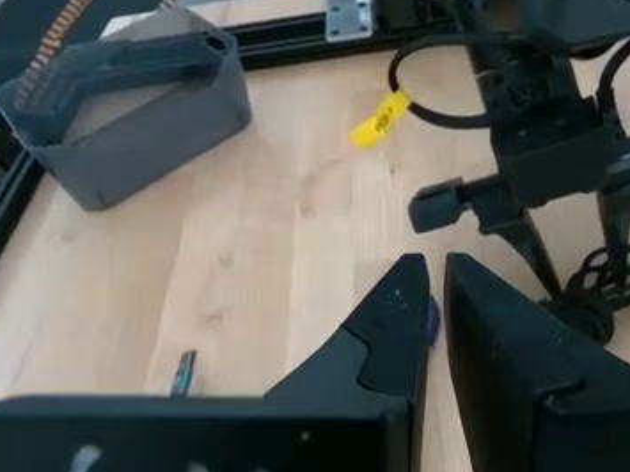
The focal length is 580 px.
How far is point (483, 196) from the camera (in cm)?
34.9
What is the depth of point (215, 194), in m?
0.497
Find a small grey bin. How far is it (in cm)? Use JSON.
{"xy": [78, 119], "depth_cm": 54.8}
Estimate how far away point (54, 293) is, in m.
0.443
